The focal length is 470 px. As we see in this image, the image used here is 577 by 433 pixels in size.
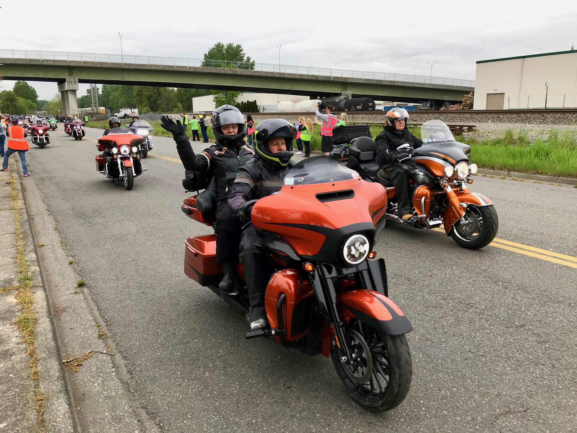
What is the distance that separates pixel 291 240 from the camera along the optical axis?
2.93m

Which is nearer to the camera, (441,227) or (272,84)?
(441,227)

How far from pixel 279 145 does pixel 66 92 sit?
68.6m

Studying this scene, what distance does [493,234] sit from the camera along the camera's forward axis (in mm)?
5766

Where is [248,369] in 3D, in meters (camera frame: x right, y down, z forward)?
(-0.30, 1.12, 3.47)

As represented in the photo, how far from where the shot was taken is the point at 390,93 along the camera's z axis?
71375 millimetres

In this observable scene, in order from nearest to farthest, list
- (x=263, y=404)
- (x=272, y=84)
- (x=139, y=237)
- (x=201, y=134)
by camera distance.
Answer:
(x=263, y=404) < (x=139, y=237) < (x=201, y=134) < (x=272, y=84)

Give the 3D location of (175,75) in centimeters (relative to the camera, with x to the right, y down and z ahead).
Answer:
(-1497, -1867, 6262)

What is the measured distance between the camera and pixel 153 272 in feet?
18.3

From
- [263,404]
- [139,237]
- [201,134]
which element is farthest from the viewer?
[201,134]

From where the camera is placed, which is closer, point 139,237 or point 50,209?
point 139,237

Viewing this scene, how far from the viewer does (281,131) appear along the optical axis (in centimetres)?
350

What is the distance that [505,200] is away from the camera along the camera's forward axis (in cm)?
893

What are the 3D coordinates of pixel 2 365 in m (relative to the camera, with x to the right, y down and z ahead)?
(-1.99, 1.04, 3.29)

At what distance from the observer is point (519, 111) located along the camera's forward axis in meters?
19.6

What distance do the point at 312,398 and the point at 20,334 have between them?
238cm

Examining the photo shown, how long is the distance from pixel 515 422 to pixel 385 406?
77 cm

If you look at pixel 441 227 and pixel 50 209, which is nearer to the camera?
pixel 441 227

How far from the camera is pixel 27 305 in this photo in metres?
4.25

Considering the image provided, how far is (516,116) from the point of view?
18.9 m

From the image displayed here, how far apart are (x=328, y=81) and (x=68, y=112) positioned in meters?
37.6

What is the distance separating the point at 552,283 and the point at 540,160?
873 centimetres

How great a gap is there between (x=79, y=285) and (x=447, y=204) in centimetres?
465
